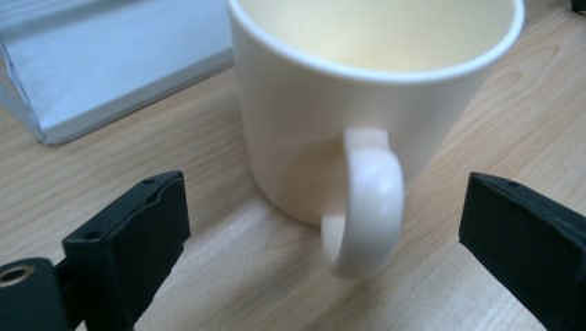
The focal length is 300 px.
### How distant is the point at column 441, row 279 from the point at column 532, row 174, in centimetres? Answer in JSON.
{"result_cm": 8}

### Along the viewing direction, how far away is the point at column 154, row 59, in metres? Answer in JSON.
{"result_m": 0.17}

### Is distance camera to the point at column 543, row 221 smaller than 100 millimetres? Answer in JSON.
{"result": true}

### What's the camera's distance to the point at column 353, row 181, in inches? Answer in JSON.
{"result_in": 3}

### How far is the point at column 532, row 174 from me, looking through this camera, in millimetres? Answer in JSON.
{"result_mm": 160}

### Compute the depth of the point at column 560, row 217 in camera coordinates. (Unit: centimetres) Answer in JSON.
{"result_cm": 6}

